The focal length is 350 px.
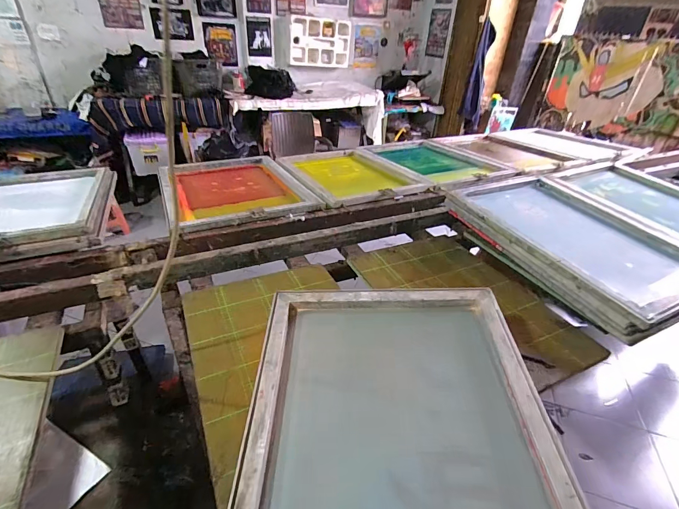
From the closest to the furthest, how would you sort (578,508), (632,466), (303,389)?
(578,508), (303,389), (632,466)

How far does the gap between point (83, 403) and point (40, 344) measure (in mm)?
814

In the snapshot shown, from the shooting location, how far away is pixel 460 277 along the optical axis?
1.06 metres

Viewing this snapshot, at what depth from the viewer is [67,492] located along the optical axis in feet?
3.96

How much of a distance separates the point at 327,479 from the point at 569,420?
1793 millimetres

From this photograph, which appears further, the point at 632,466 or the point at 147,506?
the point at 632,466

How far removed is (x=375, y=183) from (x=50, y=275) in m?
1.42

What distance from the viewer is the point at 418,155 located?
2.19 m

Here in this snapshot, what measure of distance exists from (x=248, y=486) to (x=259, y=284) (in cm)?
58.9

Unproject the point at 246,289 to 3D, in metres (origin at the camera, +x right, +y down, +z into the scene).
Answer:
(-0.260, 0.098, 0.986)

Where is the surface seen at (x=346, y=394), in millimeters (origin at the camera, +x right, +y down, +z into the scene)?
(12, 250, 633)

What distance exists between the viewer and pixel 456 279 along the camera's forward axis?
41.55 inches

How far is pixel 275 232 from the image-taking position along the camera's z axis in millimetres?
1262

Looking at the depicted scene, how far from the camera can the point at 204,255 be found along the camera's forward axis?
1.07 m

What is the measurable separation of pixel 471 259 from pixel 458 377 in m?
0.67

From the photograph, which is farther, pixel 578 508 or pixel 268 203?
pixel 268 203

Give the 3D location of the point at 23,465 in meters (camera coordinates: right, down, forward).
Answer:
(-0.508, 0.338, 0.567)

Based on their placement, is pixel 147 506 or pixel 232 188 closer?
pixel 147 506

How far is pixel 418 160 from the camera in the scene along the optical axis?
6.919 feet

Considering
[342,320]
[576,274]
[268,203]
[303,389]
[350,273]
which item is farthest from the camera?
[268,203]

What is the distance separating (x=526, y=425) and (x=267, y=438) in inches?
15.85

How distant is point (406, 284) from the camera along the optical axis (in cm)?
104.2

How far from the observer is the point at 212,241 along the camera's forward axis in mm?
1186
